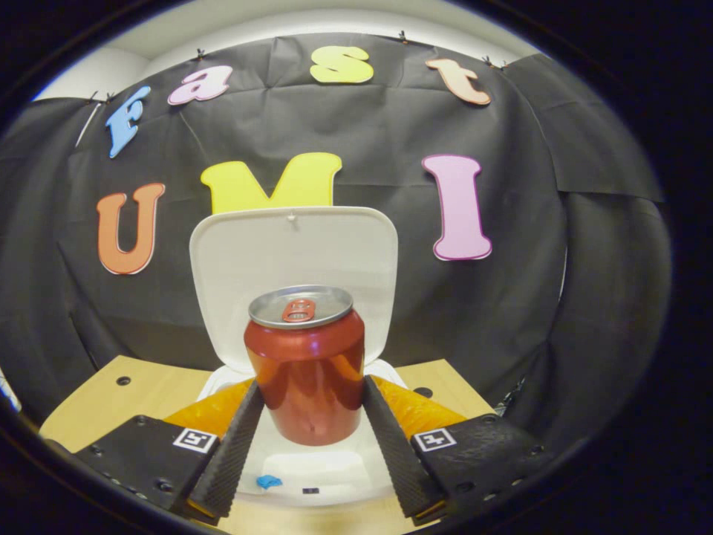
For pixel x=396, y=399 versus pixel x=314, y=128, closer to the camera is pixel x=396, y=399.
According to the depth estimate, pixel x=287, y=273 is 20.8 centimeters from the camera.
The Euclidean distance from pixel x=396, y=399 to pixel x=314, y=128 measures 61.8 centimeters.
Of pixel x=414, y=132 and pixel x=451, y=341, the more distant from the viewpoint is pixel x=451, y=341.
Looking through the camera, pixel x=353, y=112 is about 49.4 centimeters away.
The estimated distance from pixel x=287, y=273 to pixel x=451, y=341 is 60.2 centimeters.
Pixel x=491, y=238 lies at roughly 55.6 centimeters from the camera.
